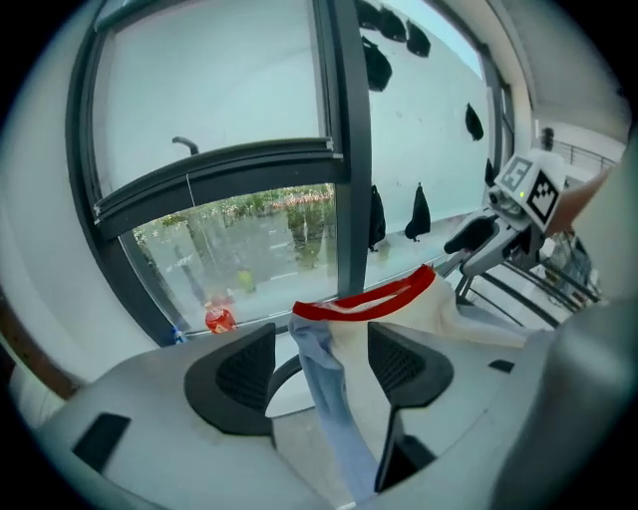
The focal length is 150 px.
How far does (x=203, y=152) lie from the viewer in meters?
0.270

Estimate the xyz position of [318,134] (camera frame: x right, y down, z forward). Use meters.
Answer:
(-0.012, -0.357, 0.382)

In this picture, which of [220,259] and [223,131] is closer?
[223,131]

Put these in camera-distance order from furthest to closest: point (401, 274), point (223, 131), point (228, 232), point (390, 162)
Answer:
point (401, 274), point (390, 162), point (228, 232), point (223, 131)

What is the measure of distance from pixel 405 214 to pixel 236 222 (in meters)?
0.745

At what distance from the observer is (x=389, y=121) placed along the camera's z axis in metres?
0.450

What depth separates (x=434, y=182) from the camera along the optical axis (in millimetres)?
676

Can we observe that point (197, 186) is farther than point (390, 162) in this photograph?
No

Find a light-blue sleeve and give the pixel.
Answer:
[323, 398]

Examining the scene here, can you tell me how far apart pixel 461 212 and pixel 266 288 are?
4.734ft

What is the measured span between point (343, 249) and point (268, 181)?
0.349 metres

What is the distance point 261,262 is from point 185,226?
0.970ft

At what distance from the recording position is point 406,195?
25.29 inches

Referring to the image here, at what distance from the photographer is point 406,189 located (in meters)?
0.627

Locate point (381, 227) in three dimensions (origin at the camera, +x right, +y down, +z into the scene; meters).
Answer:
(0.252, -0.112, 0.617)

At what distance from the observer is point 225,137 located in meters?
0.307

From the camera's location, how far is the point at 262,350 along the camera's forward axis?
0.068m

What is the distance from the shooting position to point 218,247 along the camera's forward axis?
46.6cm
